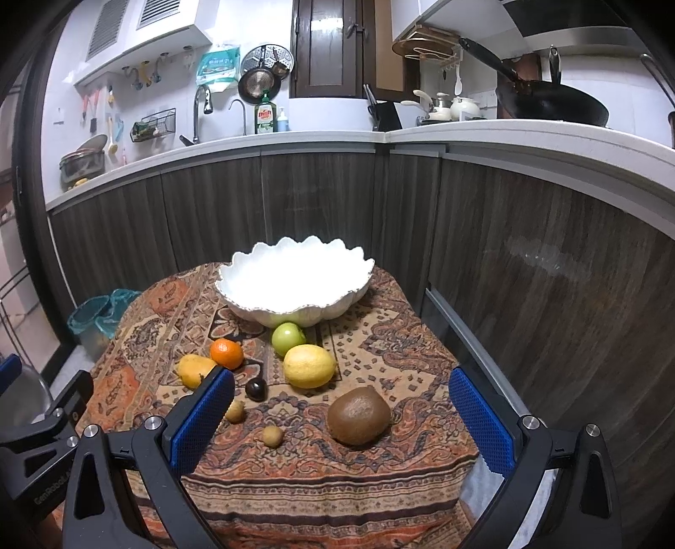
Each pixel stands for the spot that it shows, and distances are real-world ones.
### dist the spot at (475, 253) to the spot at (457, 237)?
Roughly 6.6 cm.

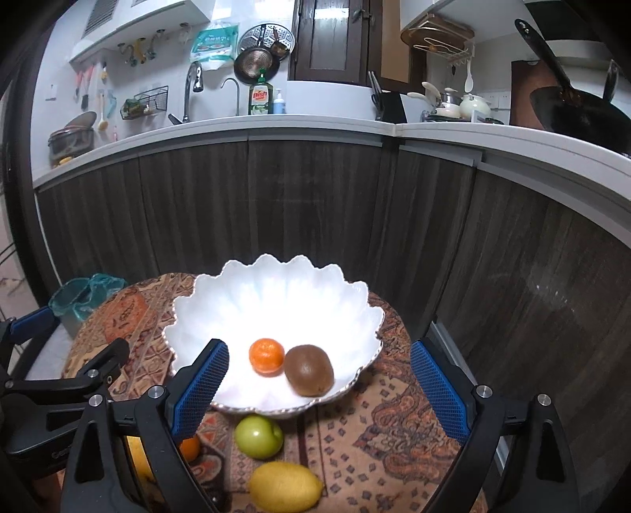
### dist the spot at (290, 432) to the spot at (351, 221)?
Roughly 65.4 cm.

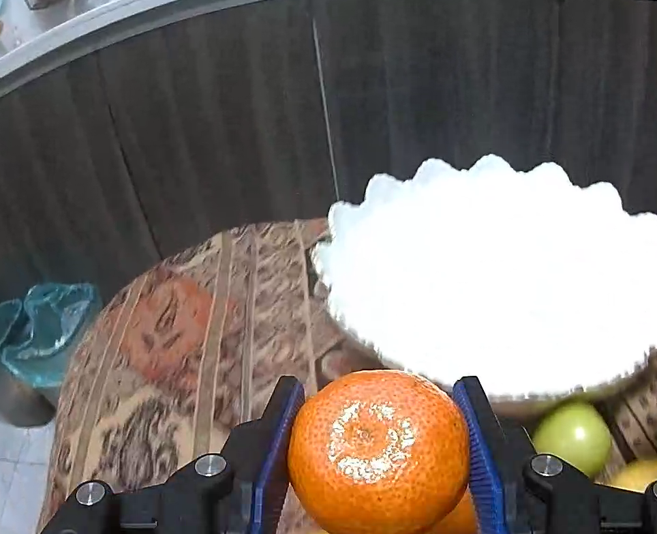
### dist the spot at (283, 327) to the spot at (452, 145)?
Roughly 56.5 cm.

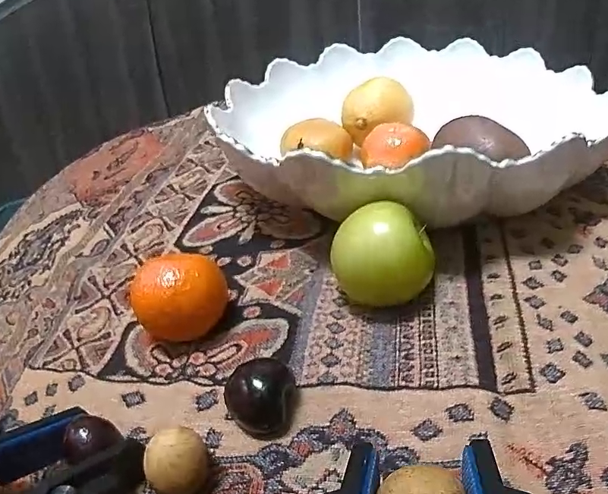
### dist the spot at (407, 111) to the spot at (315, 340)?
Roughly 19.4 cm.

